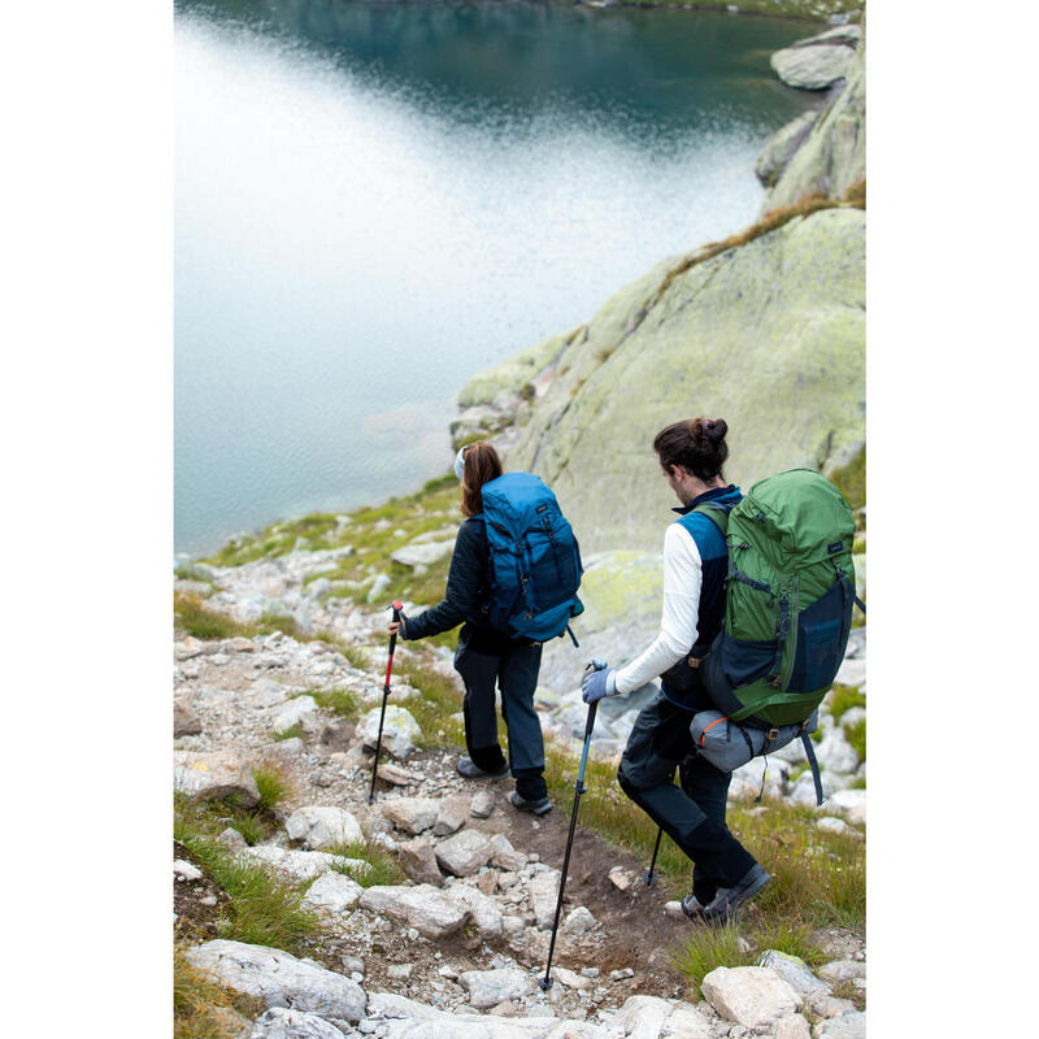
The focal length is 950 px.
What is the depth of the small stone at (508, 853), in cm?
618.4
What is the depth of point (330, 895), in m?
5.020
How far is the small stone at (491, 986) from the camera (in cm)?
469.1
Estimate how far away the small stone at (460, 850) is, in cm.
610.2
